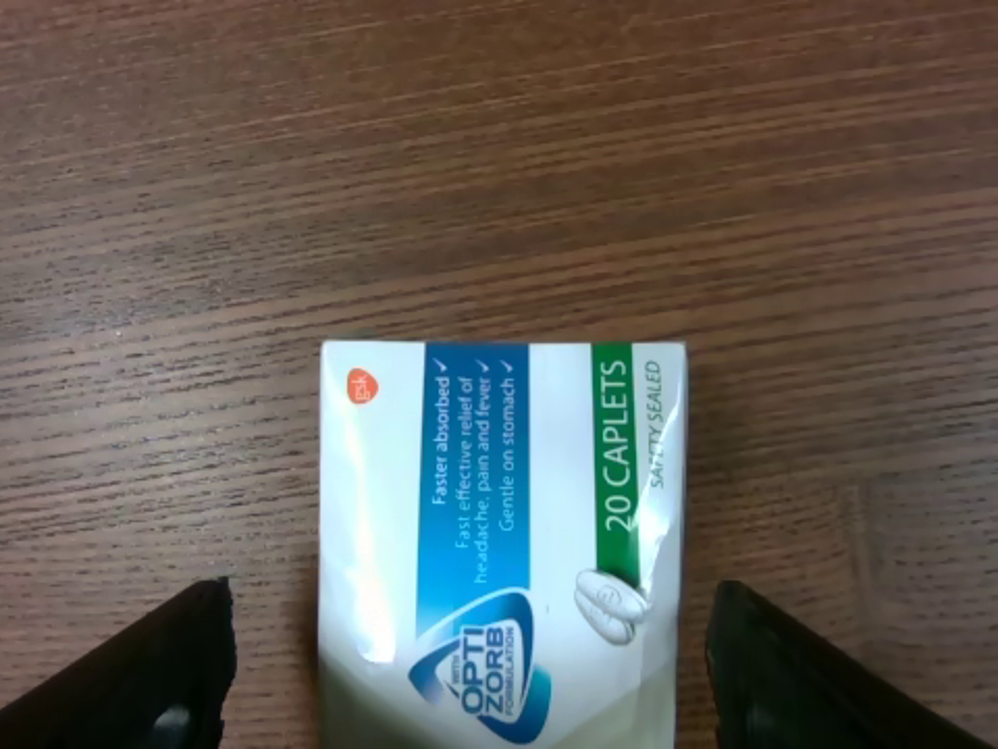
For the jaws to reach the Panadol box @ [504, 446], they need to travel 5 millimetres to the right, 25 millimetres up and 5 millimetres forward.
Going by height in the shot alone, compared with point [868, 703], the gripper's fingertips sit higher.
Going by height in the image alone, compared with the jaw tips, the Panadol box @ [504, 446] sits higher.
